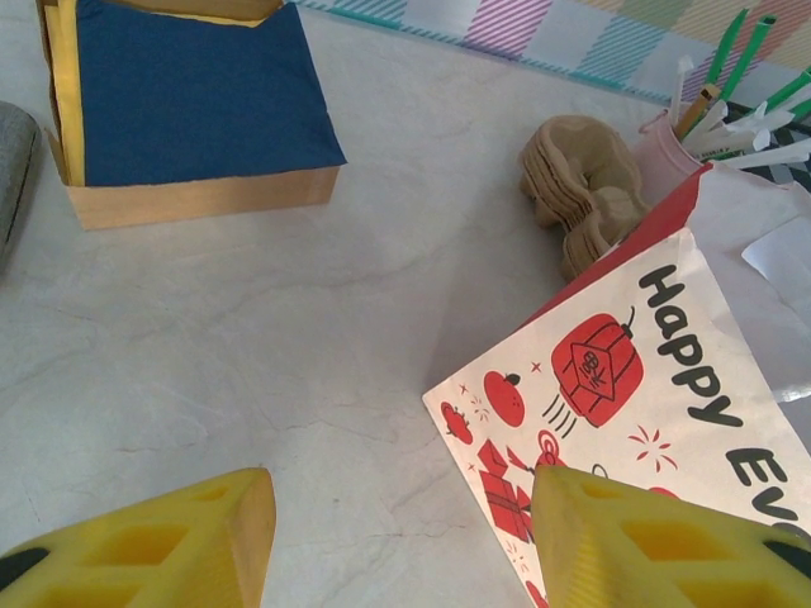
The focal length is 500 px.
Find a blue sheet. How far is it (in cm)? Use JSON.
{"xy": [190, 100], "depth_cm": 42.7}
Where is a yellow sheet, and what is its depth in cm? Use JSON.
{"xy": [60, 18], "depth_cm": 41.1}
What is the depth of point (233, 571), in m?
0.072
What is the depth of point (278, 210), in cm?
45.0
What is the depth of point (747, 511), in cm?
18.6
